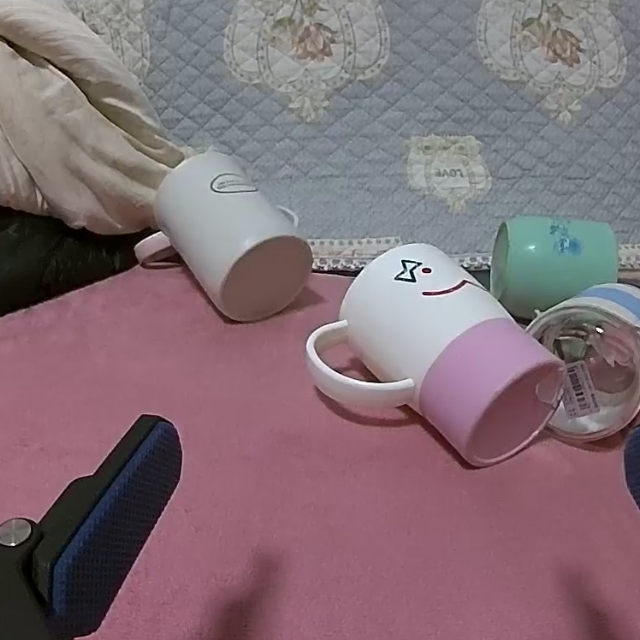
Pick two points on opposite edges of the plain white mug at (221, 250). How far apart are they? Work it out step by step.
Actual size ~ 7.7 cm
Endpoints: (200, 285), (260, 191)
Apparent size = sqrt((260 - 200)**2 + (285 - 191)**2) = 112 px
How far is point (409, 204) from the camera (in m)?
0.55
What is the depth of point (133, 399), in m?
0.24
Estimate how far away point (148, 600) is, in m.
0.14
